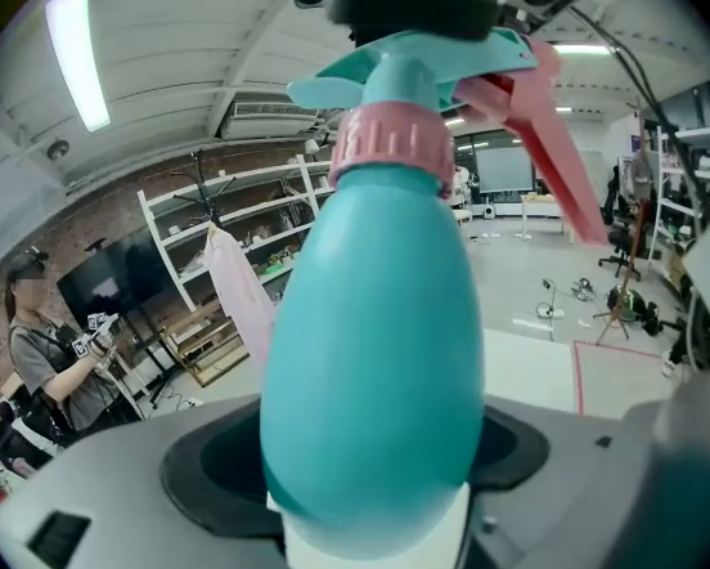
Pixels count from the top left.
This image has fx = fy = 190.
The bottle near (x=376, y=354) lies at roughly 0.2 ft from the camera.
Of point (x=386, y=332) and point (x=288, y=147), the camera is closer to point (x=386, y=332).
The vector from point (x=279, y=272) to the bottle near (x=376, y=354) has a length of 9.2 ft.
The distance of point (x=386, y=332) from point (x=288, y=147) is about 13.3 ft.
Point (x=264, y=229) has a depth from the camera of 8.5 ft.
Seen from the camera, point (x=279, y=272) lies at a depth of 8.7 ft.
The camera is separated from point (x=193, y=187) by 5.5 ft.
